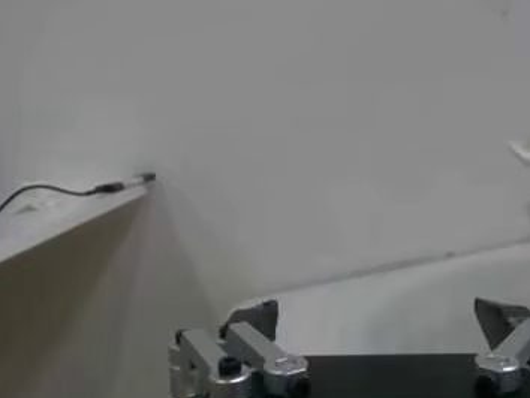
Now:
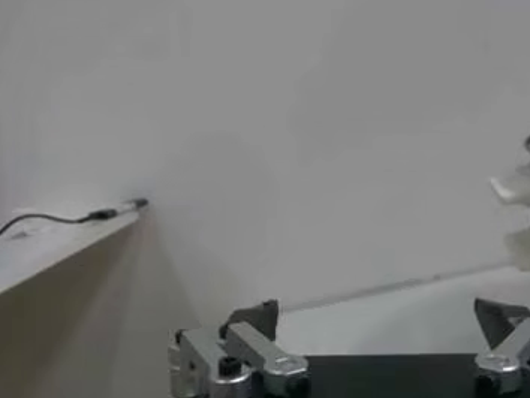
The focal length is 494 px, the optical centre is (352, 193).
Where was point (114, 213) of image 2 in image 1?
[121, 186]
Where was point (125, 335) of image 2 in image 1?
[132, 312]
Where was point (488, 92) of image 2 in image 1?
[505, 62]
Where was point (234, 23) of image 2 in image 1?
out of view
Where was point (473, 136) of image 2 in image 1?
[489, 109]
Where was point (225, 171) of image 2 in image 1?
[233, 144]
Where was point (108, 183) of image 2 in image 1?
[115, 156]
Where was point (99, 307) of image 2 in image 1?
[106, 283]
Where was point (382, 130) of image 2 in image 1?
[395, 102]
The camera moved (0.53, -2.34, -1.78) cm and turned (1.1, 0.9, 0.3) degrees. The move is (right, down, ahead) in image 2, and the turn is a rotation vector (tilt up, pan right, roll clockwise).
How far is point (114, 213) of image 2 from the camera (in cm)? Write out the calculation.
Match in image 1: (121, 186)
Lens distortion: small
Without the rotation = (121, 186) rotated by (-1.1, -0.9, -0.3) degrees = (111, 197)
Disparity in y = 197 − 213 = -16 px
Pixels from centre = 197 − 193 = 4 px
Depth = (focal length × move down − pixels from centre × move ahead) ÷ disparity = (494 × (-2.34) − 4 × (-1.78)) ÷ (-16) = (-1155.96 − (-7.12)) ÷ (-16) = -1148.84 ÷ (-16) = 71.8 cm
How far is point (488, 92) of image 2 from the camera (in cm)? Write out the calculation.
Match in image 1: (505, 62)
Lens distortion: small
Without the rotation = (505, 62) rotated by (-1.1, -0.9, -0.3) degrees = (495, 72)
Disparity in y = 72 − 92 = -20 px
Pixels from centre = 72 − 193 = -121 px
Depth = (focal length × move down − pixels from centre × move ahead) ÷ disparity = (494 × (-2.34) − (-121) × (-1.78)) ÷ (-20) = (-1155.96 − 215.38) ÷ (-20) = -1371.34 ÷ (-20) = 68.6 cm
